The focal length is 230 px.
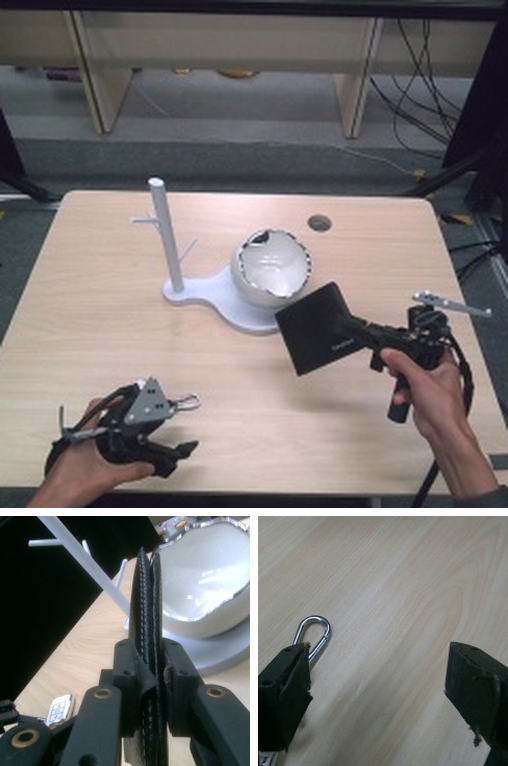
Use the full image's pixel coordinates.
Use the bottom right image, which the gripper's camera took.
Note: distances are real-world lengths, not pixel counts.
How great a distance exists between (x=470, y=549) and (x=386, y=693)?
13.7 centimetres

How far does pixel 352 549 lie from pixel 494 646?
12.8 cm

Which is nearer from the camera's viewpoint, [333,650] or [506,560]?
[333,650]

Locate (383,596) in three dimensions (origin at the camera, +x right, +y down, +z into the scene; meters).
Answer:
(0.000, -0.032, 0.165)

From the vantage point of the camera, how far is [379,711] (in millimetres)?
133

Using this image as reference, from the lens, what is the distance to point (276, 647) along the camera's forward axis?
0.143m

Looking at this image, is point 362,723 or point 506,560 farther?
point 506,560

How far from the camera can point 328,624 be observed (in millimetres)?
149

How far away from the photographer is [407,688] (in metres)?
0.140

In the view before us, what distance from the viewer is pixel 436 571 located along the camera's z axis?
178mm

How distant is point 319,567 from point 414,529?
8.7 centimetres

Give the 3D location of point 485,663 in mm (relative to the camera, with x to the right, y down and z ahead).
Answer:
(35, 8, 81)

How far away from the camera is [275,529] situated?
185mm

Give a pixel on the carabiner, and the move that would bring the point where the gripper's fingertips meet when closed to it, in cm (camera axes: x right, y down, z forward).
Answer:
[313,635], offset (-4.5, -1.1, 3.5)

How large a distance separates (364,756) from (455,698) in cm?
6.2

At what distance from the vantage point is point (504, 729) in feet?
0.237

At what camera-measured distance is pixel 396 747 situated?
0.412 feet
